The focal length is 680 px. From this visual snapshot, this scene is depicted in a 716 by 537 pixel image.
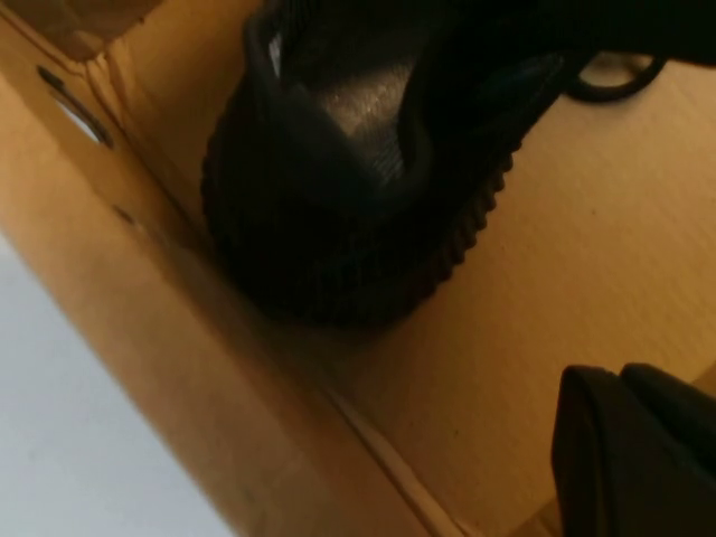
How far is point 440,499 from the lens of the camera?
207 mm

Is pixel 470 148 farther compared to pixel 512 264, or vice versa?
pixel 512 264

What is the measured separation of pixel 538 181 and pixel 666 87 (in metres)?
0.049

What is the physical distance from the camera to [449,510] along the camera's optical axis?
0.678 feet

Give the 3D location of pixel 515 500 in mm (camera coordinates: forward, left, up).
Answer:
(206, -49, -66)

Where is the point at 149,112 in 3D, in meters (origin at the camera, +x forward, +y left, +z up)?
(0.231, 0.069, 0.058)

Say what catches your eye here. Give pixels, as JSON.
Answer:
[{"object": "shoe", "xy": [348, 190]}]

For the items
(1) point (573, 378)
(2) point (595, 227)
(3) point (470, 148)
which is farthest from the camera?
(2) point (595, 227)

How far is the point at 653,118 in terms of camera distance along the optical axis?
21.4 cm

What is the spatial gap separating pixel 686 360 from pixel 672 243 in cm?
3.6

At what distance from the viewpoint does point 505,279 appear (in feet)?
0.698

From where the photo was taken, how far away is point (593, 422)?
9.4 centimetres

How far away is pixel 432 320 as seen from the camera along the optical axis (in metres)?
0.214

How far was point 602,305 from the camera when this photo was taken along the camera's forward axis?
209mm

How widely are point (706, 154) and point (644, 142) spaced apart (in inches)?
0.74

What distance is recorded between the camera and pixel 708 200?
210 millimetres

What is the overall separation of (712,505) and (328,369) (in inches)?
5.88

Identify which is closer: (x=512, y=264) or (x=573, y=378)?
(x=573, y=378)
